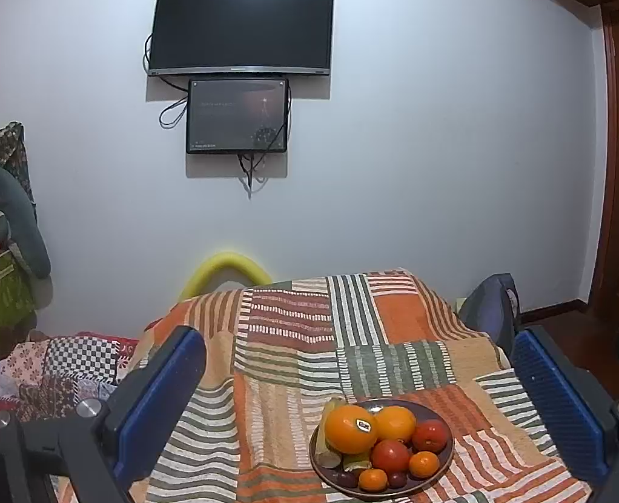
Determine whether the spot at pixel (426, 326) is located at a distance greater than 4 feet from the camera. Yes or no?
no
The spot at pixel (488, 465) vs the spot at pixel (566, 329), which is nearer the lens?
Closer: the spot at pixel (488, 465)
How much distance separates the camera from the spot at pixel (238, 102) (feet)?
4.2 feet.
